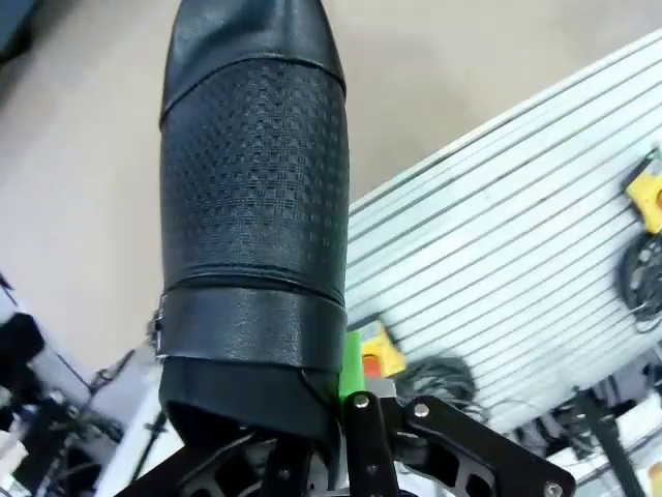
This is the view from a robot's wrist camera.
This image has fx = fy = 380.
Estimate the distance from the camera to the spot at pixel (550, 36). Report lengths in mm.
249 mm
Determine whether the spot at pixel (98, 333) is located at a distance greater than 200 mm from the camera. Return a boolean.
True
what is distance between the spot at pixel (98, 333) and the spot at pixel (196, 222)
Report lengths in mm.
427 mm
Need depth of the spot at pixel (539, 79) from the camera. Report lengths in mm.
267 mm
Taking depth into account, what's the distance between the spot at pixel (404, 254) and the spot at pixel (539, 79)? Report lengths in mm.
291 mm
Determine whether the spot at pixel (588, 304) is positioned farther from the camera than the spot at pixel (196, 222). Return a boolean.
True
